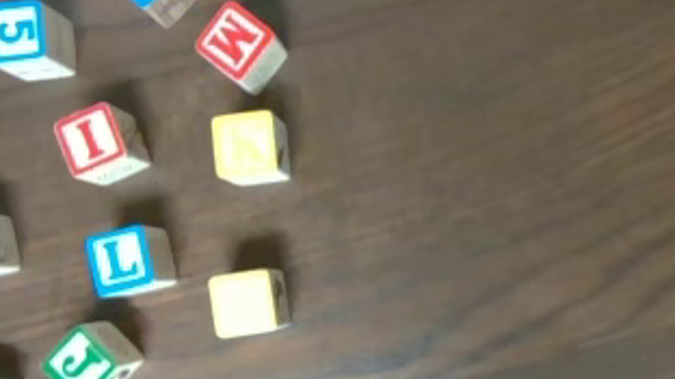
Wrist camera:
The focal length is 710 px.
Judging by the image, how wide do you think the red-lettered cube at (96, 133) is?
3.7 centimeters
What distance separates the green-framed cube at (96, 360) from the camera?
35.1 centimeters
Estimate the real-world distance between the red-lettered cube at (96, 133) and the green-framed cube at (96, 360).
11.3 centimeters
